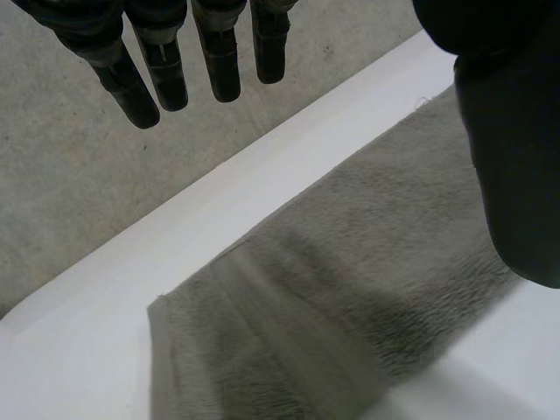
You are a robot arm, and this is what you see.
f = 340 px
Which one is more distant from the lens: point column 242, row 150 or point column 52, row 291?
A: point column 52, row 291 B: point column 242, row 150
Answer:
B
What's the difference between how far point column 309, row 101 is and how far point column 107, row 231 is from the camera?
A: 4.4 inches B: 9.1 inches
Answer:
A
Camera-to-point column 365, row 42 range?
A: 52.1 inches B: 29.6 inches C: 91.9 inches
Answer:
B
